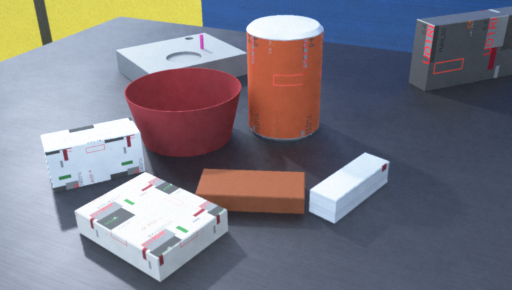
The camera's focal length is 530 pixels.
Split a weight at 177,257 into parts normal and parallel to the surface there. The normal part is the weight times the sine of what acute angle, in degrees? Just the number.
0

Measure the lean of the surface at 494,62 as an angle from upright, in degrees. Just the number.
0

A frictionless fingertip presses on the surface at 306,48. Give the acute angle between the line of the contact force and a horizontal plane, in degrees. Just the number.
0

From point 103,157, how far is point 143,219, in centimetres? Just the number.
10

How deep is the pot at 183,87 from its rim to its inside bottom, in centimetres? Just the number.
5

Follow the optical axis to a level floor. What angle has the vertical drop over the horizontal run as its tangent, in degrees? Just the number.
28

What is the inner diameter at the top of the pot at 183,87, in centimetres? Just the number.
11

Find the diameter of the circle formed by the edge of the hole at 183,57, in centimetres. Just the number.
5

